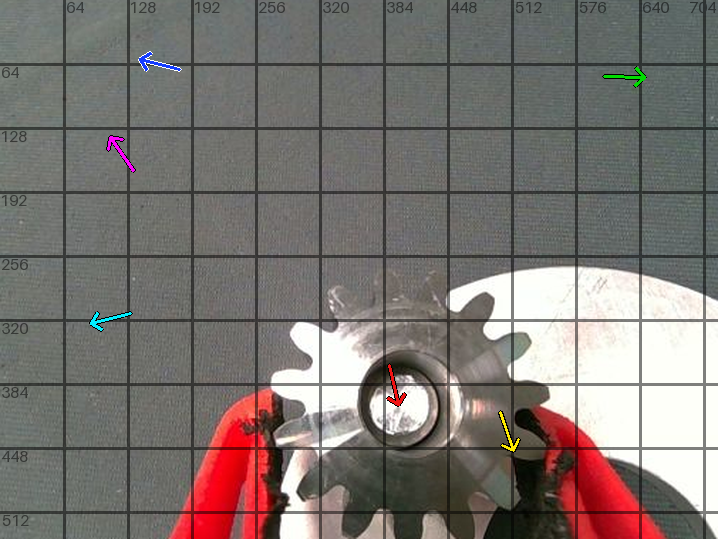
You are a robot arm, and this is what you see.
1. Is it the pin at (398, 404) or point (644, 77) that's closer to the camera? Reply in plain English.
The nearer one is the pin at (398, 404).
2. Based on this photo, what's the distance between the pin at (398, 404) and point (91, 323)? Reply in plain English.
Looks like 0.089 m.
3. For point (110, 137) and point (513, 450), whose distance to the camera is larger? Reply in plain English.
Point (110, 137) is further away.
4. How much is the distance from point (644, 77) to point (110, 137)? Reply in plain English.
Looks like 0.151 m.
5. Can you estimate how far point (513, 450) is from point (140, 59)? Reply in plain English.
Close to 0.149 m.
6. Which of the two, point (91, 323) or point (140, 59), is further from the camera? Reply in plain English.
Point (140, 59), it's more distant.
